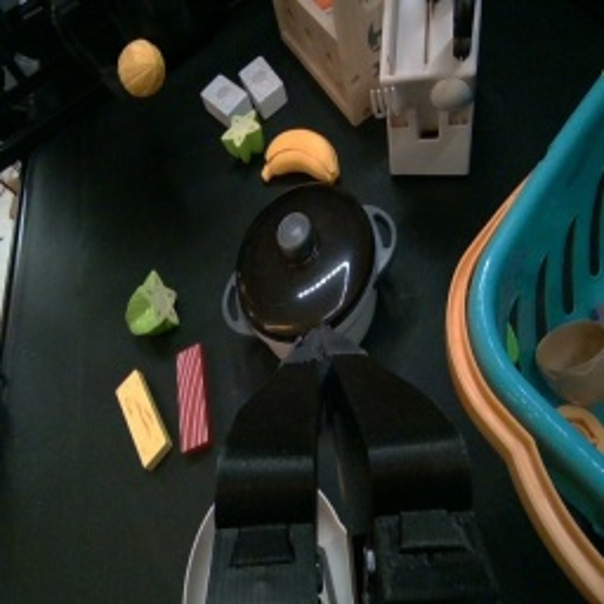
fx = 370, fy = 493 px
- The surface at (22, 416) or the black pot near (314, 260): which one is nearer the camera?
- Of the surface at (22, 416) and the black pot near (314, 260), the lower depth value goes to the black pot near (314, 260).
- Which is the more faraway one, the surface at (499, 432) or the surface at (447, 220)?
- Between the surface at (499, 432) and the surface at (447, 220), the greater distance from the camera belongs to the surface at (447, 220).
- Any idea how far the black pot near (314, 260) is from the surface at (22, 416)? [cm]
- As the crow flies, the black pot near (314, 260) to the surface at (22, 416) is 37.3 centimeters.
